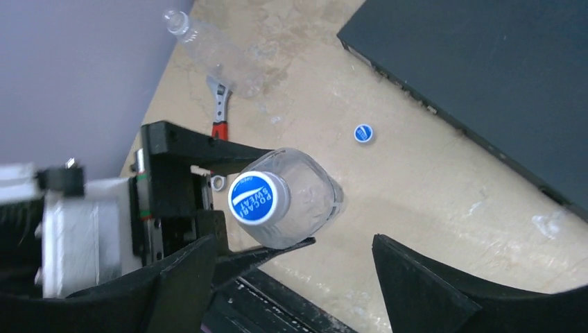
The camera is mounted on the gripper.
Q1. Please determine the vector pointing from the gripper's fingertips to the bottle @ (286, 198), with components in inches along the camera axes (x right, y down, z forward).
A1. (-0.2, -0.8, 0.7)

